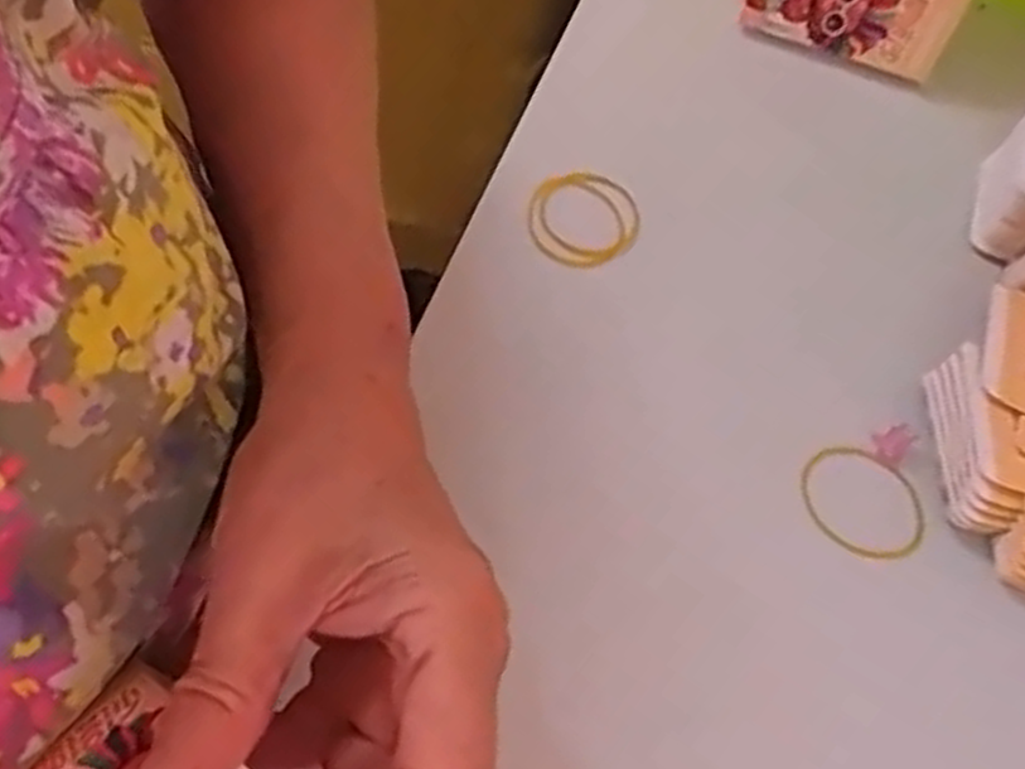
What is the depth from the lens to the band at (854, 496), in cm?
35.2
